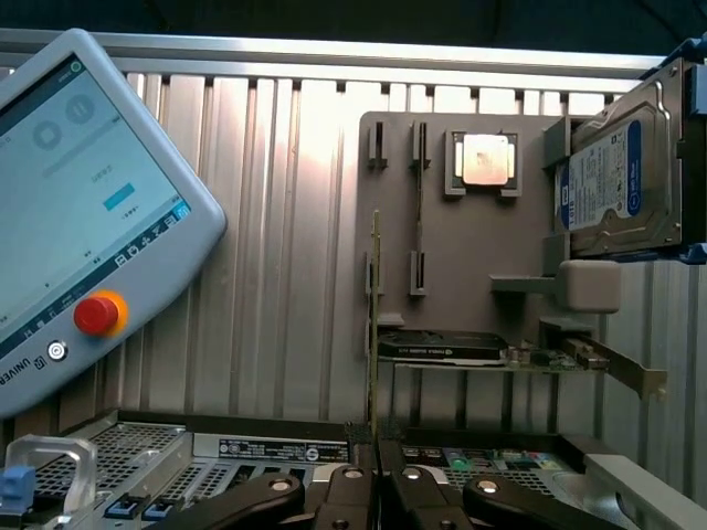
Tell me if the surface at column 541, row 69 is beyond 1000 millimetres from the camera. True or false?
false
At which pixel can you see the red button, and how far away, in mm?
column 96, row 314, 326 millimetres
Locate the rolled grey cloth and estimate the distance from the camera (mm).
I don't see any rolled grey cloth in this image.
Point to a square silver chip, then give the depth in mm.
column 484, row 160, 363 millimetres
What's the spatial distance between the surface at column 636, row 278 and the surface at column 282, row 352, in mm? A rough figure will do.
320 millimetres
